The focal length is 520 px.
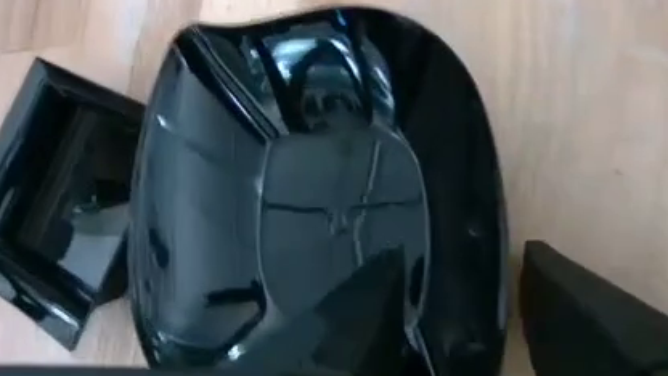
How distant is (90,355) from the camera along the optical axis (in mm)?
155

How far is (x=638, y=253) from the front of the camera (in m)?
0.10

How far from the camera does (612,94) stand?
103 millimetres

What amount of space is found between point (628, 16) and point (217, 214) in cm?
10.1

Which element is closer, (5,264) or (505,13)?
(505,13)

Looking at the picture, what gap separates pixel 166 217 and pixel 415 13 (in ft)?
0.25

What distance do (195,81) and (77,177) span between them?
6.0cm

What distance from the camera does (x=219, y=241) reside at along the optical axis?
121 millimetres

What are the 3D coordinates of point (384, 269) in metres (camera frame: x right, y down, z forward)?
(0.009, 0.014, 0.090)

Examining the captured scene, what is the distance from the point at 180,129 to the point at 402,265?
6.0 cm

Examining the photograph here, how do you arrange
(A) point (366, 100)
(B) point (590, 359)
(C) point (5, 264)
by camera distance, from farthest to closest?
(C) point (5, 264) > (A) point (366, 100) > (B) point (590, 359)

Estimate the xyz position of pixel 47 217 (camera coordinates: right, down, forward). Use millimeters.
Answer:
(-81, 8, 161)

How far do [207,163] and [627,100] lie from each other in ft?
0.30

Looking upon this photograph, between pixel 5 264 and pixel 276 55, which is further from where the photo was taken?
pixel 5 264

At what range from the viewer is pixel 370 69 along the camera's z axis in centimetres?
11.0

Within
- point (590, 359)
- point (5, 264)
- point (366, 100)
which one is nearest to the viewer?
point (590, 359)

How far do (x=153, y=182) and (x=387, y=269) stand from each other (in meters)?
0.06

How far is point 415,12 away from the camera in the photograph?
128 millimetres

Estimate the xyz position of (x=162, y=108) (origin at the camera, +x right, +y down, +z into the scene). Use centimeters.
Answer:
(-3.8, -1.8, 12.2)

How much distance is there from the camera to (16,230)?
0.17 metres

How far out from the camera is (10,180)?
163 millimetres

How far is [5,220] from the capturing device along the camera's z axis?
165mm
